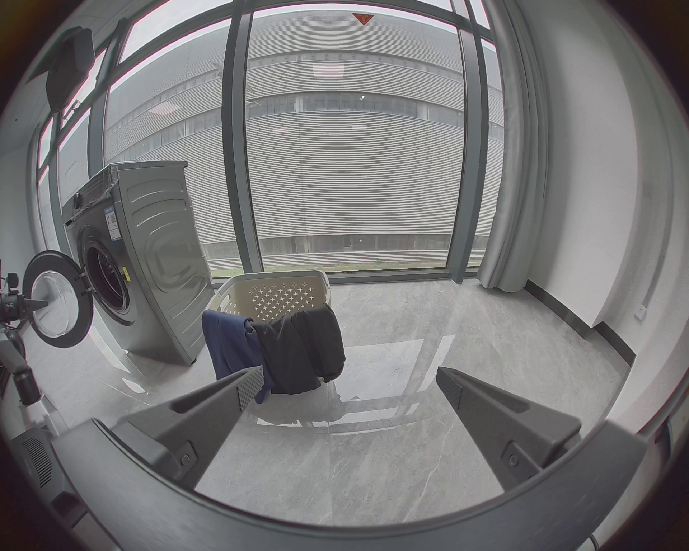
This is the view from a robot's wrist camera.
[request] Give me the range from the camera to the surface at (223, 374). Answer in mm.
[reply] 487
[request] which is deeper the surface at (309, 336) or the surface at (451, 167)
[reply] surface at (451, 167)
[request] What's the distance from my viewpoint to the surface at (429, 185)? Answer in mm.
[reply] 1125
[request] Depth of the surface at (391, 200) from the viewer? Answer in mm.
[reply] 1160
